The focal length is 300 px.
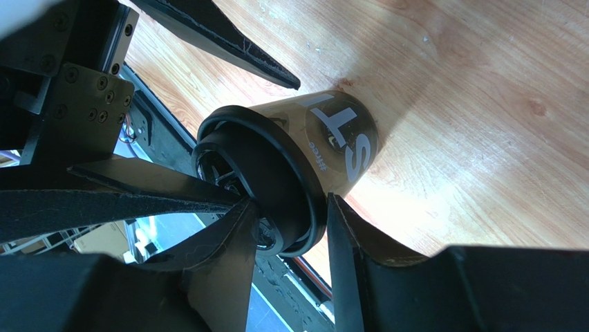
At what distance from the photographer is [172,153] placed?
0.467m

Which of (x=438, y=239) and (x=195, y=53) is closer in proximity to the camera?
(x=438, y=239)

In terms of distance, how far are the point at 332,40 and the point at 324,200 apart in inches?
4.65

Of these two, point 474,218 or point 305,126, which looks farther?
point 474,218

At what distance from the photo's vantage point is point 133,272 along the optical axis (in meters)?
0.040

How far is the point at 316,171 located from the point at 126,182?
82 millimetres

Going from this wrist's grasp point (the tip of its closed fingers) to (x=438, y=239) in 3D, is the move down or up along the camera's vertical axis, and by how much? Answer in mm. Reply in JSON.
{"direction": "down", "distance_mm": 36}

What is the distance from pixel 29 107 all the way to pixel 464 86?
0.658 ft

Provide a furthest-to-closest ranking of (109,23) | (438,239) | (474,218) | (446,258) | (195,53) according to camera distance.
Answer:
(195,53), (438,239), (474,218), (109,23), (446,258)

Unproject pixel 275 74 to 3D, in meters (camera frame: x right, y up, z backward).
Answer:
(-0.007, 0.041, -0.137)

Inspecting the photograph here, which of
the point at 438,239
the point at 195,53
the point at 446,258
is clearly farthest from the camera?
the point at 195,53

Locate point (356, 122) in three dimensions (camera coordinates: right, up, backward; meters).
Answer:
(0.040, 0.025, -0.182)

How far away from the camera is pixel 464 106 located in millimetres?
164

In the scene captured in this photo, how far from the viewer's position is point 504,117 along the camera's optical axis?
0.502 feet

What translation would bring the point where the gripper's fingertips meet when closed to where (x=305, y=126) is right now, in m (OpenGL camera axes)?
(0.008, 0.036, -0.001)

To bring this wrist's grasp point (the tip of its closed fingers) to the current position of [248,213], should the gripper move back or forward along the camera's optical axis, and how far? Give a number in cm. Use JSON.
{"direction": "back", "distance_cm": 3.1}

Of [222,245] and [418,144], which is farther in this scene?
[418,144]

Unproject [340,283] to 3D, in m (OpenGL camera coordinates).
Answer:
(0.015, -0.037, -0.092)

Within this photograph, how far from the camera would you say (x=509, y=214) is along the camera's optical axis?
0.172 metres

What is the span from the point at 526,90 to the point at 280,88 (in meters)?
0.168

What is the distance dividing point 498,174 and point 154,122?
450mm

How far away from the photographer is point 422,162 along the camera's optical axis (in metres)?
0.194

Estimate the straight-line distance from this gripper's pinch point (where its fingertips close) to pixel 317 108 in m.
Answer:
0.055

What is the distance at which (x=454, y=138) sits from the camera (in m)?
0.175

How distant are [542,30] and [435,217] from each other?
12.2 cm

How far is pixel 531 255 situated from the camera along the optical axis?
0.034m

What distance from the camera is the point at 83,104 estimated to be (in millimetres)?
129
